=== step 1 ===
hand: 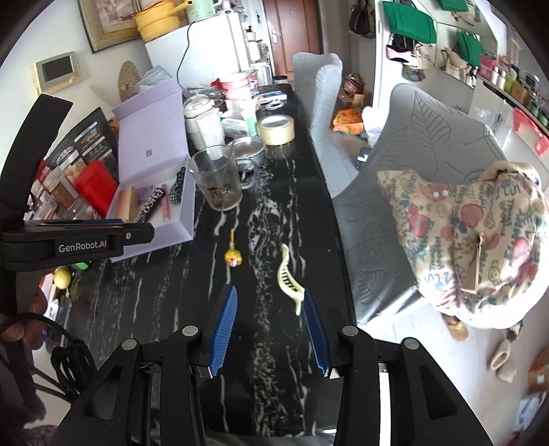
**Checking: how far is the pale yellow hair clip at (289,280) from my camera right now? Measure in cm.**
Approximately 29.9 cm.

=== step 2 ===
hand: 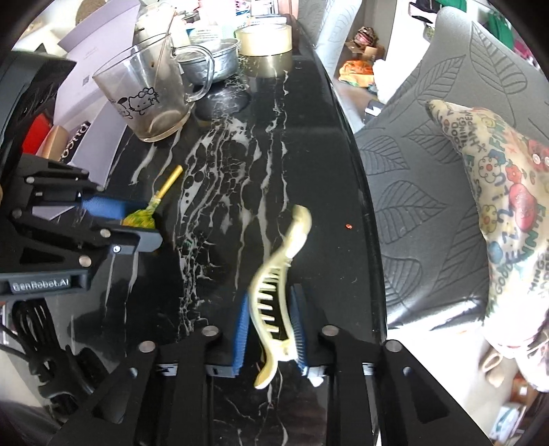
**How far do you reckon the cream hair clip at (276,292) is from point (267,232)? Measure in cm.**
Approximately 4.5 cm.

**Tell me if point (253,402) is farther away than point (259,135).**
Nope.

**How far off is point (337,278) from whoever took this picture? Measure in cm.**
Approximately 13.2 cm.

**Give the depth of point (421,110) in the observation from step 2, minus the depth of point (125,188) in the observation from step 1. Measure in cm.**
-25.9 cm.

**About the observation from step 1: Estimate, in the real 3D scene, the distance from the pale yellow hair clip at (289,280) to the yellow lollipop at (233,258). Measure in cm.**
Approximately 9.4 cm.

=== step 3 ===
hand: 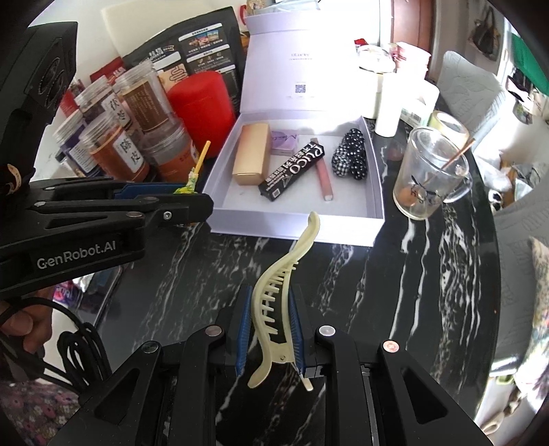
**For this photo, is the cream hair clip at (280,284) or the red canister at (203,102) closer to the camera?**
The cream hair clip.

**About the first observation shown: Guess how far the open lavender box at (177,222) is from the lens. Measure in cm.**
Approximately 34.8 cm.

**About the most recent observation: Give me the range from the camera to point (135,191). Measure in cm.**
Approximately 12.0 cm.

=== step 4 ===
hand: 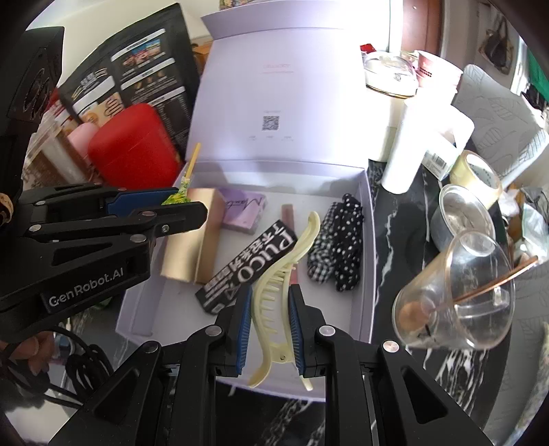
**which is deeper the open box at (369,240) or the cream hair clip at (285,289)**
The open box.

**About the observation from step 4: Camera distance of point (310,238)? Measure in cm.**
Approximately 12.1 cm.

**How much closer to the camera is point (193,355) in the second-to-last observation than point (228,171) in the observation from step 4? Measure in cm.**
19.3 cm.

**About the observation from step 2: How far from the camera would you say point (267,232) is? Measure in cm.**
Approximately 14.7 cm.

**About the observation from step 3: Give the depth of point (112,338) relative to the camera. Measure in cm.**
Approximately 23.7 cm.

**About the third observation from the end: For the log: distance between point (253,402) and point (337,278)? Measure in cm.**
Approximately 10.1 cm.

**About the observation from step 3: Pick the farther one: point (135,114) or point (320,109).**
Point (320,109).

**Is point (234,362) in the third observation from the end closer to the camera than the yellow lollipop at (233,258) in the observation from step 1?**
Yep.

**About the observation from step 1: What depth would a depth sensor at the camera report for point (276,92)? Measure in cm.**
Approximately 75.1 cm.

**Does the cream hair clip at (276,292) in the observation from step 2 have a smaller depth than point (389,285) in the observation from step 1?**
Yep.

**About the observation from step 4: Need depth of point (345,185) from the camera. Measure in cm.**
Approximately 23.5 cm.

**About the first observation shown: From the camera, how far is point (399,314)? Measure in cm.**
Approximately 35.5 cm.

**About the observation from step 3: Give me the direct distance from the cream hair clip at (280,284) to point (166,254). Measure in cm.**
Approximately 24.1 cm.

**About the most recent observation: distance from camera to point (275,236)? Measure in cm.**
Approximately 20.7 cm.

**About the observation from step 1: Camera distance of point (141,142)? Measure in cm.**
Approximately 46.6 cm.

